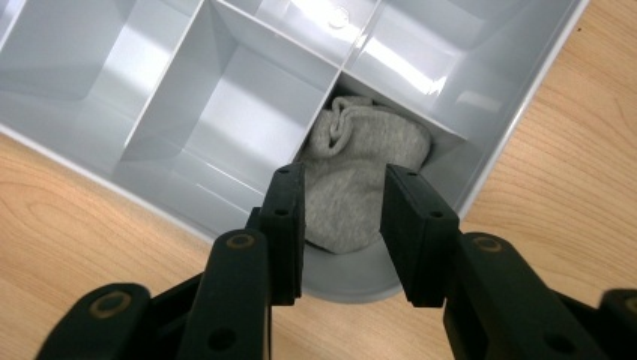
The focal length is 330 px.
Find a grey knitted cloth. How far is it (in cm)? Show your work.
Position in the image: (364, 138)
Opposite edges: (318, 245), (386, 108)
Size in pixels = √((386 - 318)² + (245 - 108)²) = 153 px
Physical size ≈ 6.9 cm
Depth = focal length × physical size / size in pixels = 330 × 6.9 / 153 = 14.9 cm
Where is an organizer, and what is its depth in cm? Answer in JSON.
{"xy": [167, 93], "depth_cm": 14.0}
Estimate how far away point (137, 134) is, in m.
0.134
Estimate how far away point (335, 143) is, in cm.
14.7
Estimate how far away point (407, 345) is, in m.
0.195
